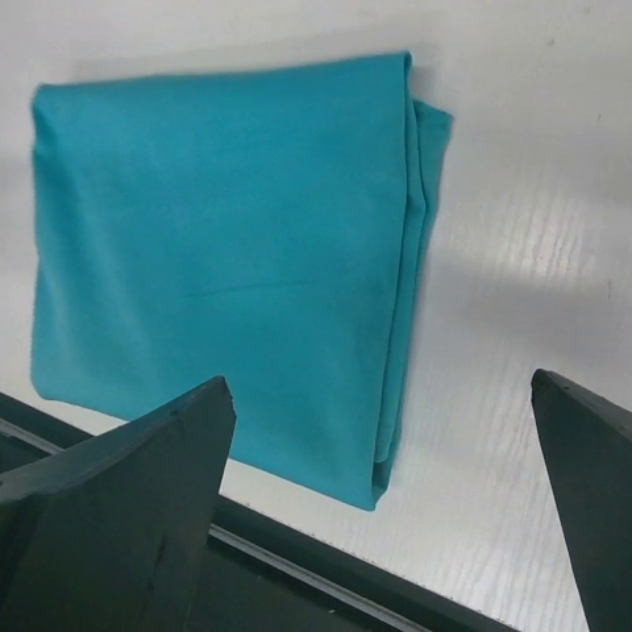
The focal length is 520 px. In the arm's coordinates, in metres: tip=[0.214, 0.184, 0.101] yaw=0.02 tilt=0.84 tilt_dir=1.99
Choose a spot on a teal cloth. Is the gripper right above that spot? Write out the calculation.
Teal cloth: at (232, 223)
Where the gripper would land: (470, 334)
Offset right in the image ≈ -0.119 m
Offset up in the image ≈ 0.054 m
Image right, in the arm's axes = (cos(yaw), sin(yaw)) = (cos(0.02), sin(0.02)) = (1.000, 0.020)
Image up, in the arm's axes = (-sin(yaw), cos(yaw)) = (-0.020, 1.000)
Move = offset right × image right + offset up × image up = -0.119 × (1.000, 0.020) + 0.054 × (-0.020, 1.000) = (-0.120, 0.052) m
Goal = tip + move = (0.214, 0.184) + (-0.120, 0.052) = (0.094, 0.236) m
Length of the move = √((-0.120)² + 0.052²) = 0.131 m
Lined up (within 0.02 m)? 0.131 ≥ 0.02, so no
